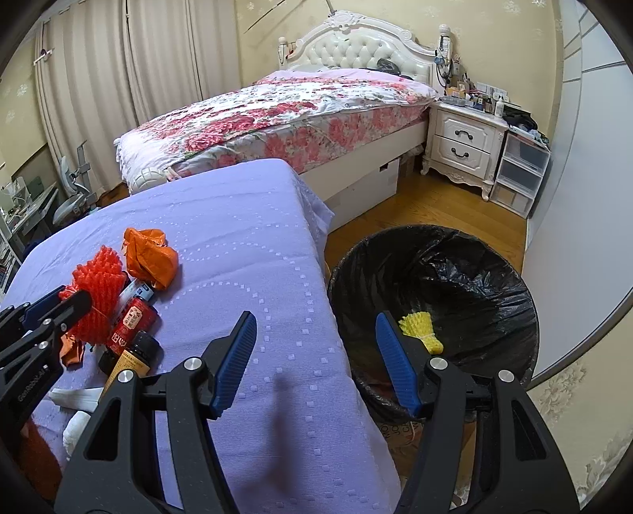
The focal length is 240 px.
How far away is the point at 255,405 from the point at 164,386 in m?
0.072

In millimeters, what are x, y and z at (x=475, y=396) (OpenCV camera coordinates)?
(52, 46, 57)

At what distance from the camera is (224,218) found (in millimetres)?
251

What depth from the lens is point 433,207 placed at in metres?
1.302

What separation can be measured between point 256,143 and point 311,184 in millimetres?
297

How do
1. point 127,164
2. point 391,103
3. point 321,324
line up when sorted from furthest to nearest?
point 391,103 > point 127,164 > point 321,324

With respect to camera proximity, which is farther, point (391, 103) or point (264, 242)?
point (391, 103)

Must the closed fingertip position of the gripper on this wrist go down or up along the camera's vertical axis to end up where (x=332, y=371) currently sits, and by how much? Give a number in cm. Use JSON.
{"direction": "down", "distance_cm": 3.2}

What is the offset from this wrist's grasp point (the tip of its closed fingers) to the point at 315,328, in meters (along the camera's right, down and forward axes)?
(-0.002, 0.011, 0.023)

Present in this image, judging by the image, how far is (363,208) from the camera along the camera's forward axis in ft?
4.153

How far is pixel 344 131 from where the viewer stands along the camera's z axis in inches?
33.14

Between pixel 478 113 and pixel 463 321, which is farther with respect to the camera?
pixel 478 113

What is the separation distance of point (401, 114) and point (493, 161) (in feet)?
2.257

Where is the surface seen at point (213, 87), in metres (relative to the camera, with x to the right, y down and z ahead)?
(-1.240, -2.011, 2.229)

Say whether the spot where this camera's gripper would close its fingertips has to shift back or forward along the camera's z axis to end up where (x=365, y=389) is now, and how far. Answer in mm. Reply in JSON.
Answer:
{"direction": "forward", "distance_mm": 52}

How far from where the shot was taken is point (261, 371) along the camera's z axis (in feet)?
0.435

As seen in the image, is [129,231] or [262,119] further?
[262,119]

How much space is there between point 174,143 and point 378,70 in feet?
5.463

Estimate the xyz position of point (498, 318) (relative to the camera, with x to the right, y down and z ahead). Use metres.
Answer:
(0.236, 0.083, 0.245)

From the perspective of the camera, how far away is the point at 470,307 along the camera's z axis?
28.8cm

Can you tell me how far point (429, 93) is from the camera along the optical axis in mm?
1117

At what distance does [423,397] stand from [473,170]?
1.676 metres

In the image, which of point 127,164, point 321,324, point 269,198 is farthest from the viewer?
point 127,164

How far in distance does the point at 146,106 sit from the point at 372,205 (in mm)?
2511

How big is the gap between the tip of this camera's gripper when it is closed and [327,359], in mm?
28

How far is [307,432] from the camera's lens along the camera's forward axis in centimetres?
10.5

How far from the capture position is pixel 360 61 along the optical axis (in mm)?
1597
